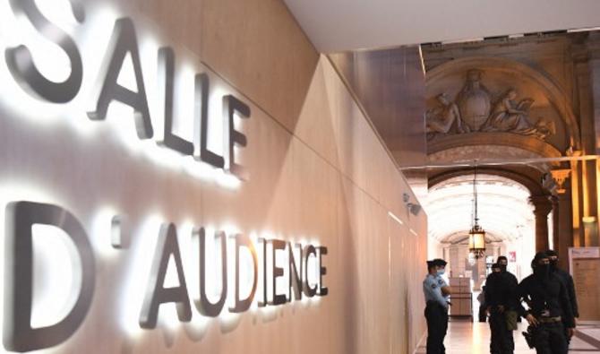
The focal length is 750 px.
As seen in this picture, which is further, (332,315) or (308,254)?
(332,315)

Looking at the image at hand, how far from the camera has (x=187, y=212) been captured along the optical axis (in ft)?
7.84

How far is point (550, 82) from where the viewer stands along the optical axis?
2131cm

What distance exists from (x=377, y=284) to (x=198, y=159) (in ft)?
17.8

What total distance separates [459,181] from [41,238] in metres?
30.0

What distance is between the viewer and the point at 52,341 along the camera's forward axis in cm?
160

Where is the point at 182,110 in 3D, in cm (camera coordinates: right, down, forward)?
(-37, -21, 235)

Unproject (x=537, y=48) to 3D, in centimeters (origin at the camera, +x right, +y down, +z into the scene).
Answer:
(682, -367, 2153)

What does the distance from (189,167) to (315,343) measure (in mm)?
2216

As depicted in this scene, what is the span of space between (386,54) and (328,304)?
532 cm

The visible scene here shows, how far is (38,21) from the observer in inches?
62.3

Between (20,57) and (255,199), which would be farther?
(255,199)

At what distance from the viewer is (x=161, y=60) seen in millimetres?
2203

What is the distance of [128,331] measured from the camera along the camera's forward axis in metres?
1.97

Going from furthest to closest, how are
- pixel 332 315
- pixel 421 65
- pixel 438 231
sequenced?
pixel 438 231, pixel 421 65, pixel 332 315

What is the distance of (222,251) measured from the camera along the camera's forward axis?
262cm

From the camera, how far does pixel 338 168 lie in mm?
5336

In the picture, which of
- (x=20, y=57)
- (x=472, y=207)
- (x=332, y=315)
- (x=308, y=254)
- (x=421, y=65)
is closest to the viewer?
(x=20, y=57)

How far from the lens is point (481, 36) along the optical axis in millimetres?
4465

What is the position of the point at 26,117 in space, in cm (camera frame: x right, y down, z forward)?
(-57, -12, 157)

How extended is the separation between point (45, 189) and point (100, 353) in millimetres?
450

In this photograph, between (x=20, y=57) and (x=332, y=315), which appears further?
(x=332, y=315)

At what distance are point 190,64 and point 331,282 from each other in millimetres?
2636
